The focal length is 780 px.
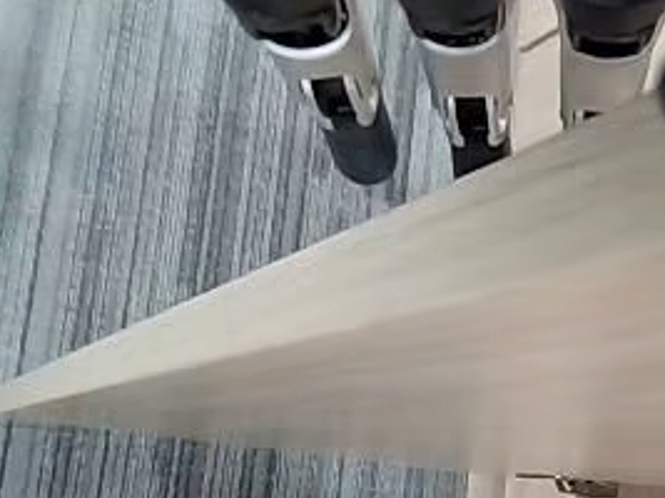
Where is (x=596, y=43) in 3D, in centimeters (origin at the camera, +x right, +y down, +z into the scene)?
(4.6, -3.6, 13.9)

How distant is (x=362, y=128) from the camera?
18.7 cm

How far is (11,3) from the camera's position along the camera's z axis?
69.2cm

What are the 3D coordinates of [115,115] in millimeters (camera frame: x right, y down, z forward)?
(-158, -96, 705)

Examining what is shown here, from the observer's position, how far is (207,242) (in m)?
0.71

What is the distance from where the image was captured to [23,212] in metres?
0.66

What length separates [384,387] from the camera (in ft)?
0.65

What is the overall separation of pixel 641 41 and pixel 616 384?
2.70 inches

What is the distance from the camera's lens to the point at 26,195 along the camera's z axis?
0.67m

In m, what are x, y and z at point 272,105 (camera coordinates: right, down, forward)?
(-0.045, -0.121, 0.764)

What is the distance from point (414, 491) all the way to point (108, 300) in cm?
31.5

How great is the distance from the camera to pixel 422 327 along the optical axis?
0.435 feet

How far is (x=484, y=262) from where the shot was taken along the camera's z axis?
10.8 centimetres

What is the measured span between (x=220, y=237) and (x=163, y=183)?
58 millimetres

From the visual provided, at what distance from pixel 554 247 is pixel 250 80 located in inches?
26.90

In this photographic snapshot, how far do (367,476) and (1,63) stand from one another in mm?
422

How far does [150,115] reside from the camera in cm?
71.6

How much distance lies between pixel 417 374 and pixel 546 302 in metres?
0.08
